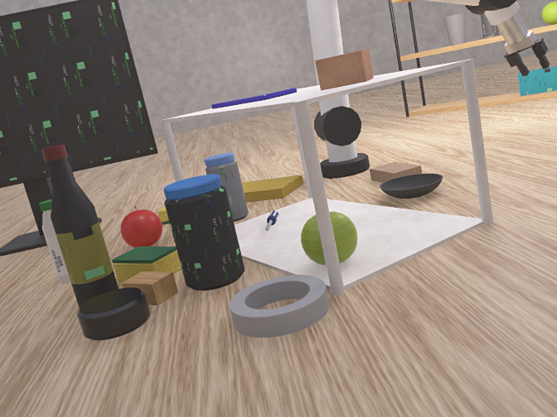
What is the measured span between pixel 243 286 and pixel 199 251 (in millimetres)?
75

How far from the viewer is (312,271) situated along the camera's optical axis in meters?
0.73

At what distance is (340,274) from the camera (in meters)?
0.64

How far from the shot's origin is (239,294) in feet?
2.13

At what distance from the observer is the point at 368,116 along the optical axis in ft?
8.42

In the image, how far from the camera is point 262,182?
4.396 ft

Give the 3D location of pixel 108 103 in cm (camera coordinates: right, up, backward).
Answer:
(-39.6, 24.6, -128.4)

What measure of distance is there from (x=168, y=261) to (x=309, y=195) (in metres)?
0.39

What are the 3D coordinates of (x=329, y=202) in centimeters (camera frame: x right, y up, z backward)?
(10.0, 1.2, -107.7)

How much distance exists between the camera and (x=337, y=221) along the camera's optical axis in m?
0.71

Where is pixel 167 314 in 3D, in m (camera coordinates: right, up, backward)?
(-0.140, -0.135, -0.700)

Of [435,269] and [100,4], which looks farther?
[100,4]

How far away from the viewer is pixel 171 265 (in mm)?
853

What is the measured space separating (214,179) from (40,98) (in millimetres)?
733

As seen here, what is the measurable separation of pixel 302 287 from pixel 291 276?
0.03m

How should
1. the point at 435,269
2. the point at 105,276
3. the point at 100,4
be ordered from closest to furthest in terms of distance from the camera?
the point at 435,269
the point at 105,276
the point at 100,4

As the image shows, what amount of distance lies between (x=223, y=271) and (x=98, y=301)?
164 millimetres

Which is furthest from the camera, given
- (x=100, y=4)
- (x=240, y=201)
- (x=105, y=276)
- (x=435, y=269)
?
(x=100, y=4)

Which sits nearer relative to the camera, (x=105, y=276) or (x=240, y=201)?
(x=105, y=276)

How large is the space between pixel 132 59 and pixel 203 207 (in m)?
0.69

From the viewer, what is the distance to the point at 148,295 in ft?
2.44

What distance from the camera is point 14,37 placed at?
1.24 meters

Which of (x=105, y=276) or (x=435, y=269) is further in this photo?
(x=105, y=276)
